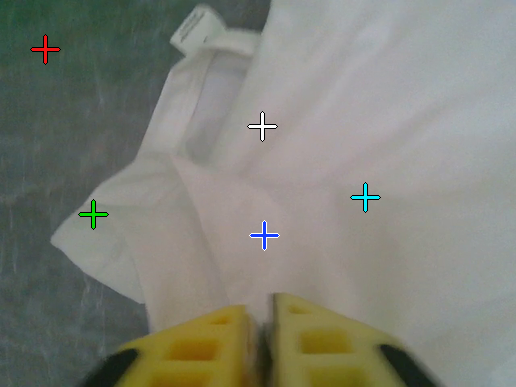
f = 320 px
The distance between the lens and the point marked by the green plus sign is 6.0 inches.
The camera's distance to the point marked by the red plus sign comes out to 6.8 inches.
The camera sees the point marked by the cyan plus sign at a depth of 5.4 inches.
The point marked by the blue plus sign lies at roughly 5.4 inches from the camera.
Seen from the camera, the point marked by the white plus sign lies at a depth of 5.2 inches.
